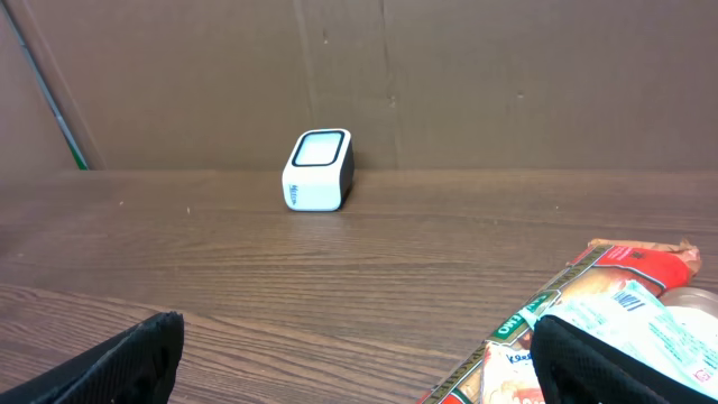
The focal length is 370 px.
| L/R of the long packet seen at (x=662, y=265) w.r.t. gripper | Right. |
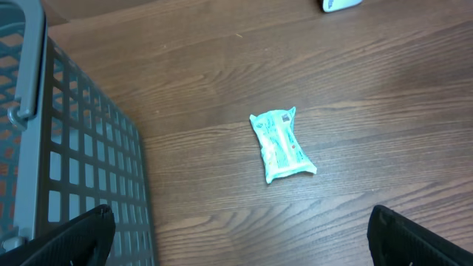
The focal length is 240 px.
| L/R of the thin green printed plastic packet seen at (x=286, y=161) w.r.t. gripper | Right. |
